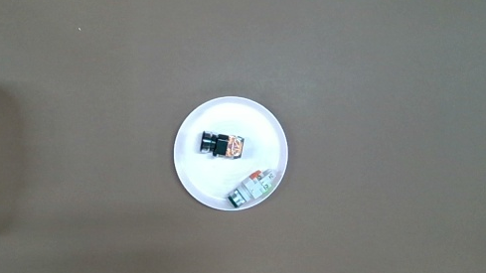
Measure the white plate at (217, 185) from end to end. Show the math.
Physical size ~ 18.4 cm
Endpoints: (231, 96), (231, 209)
Apparent size = 209 - 96 = 113 px
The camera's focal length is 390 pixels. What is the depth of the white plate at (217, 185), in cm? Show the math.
Distance from the camera = focal length * physical size / apparent size = 390 * 18.4 / 113 = 63.5 cm
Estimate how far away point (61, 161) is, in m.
0.636
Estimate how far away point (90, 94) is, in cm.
63.0
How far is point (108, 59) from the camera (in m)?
0.626
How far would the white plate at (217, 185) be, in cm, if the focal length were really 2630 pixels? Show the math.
Distance from the camera = focal length * physical size / apparent size = 2630 * 18.4 / 113 = 428.2 cm
